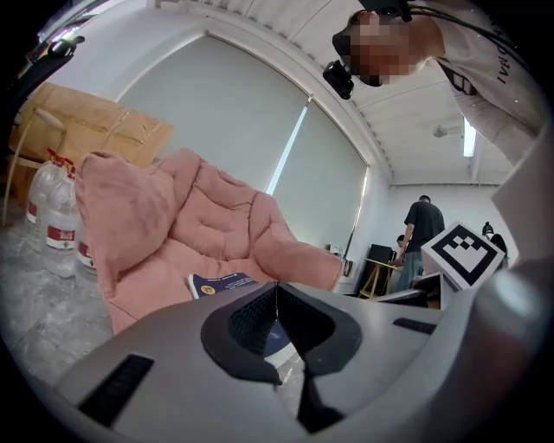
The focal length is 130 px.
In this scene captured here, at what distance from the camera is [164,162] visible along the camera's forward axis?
1.223ft

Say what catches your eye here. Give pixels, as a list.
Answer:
- person (423, 227)

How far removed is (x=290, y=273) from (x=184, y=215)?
454mm

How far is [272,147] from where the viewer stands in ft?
3.909

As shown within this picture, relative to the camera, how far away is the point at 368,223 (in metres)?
1.972

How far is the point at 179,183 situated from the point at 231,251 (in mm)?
351

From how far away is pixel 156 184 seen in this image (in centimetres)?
27.5

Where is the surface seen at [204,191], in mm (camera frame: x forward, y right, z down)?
(580, -346, -139)

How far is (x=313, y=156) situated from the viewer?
1463 mm

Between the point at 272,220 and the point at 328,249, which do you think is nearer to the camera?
the point at 272,220

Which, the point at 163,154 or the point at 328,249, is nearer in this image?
the point at 163,154

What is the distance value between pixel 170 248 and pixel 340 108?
2.413 meters

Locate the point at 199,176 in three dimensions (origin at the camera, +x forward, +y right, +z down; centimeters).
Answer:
(57.9, -38.2, -22.0)

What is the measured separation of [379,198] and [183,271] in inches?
119.82

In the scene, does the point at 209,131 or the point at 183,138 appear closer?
the point at 183,138

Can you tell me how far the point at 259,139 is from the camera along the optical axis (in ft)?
3.674

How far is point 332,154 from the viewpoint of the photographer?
164.9 cm

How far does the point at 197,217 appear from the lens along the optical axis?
0.504 meters
